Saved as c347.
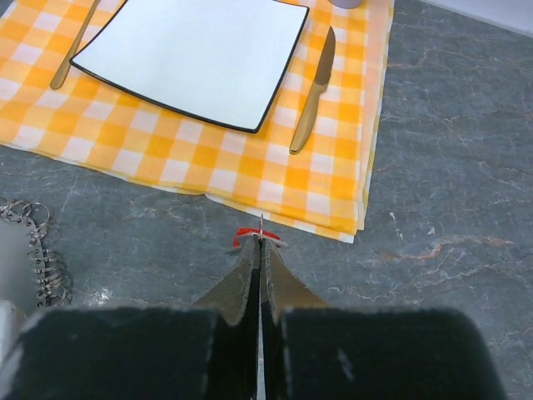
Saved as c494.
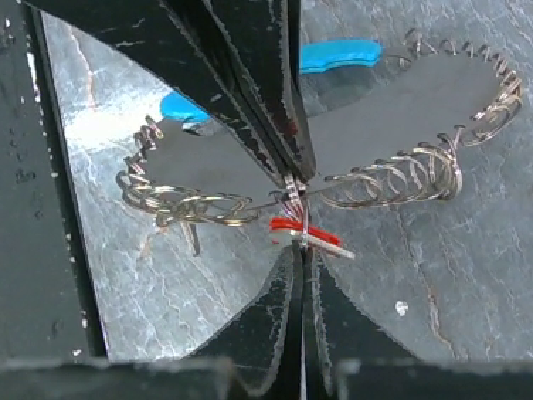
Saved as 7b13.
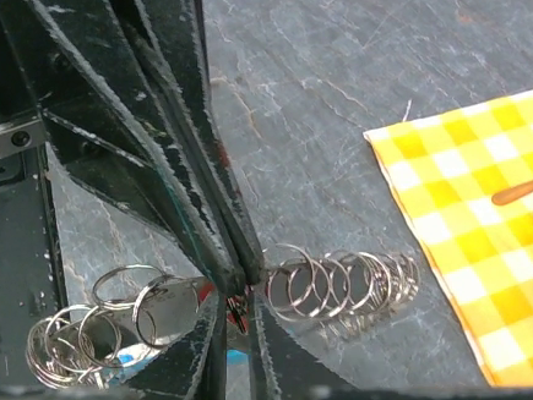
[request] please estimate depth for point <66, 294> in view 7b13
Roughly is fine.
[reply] approx. 34 centimeters
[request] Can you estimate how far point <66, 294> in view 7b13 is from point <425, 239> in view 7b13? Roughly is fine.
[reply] approx. 28 centimeters
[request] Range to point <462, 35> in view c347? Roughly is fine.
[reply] approx. 49 centimeters
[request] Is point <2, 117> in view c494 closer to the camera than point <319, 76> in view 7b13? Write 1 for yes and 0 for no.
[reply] 1
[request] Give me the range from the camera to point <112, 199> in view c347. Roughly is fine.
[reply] approx. 32 centimeters
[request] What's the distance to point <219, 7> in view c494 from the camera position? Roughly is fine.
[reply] approx. 11 centimeters
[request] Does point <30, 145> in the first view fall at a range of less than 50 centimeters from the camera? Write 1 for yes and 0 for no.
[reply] 1
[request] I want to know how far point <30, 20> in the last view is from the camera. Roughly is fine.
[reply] approx. 13 centimeters
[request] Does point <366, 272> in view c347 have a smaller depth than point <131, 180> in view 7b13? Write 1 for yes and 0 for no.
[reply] 0
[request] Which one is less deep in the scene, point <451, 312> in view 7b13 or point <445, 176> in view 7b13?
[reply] point <451, 312> in view 7b13
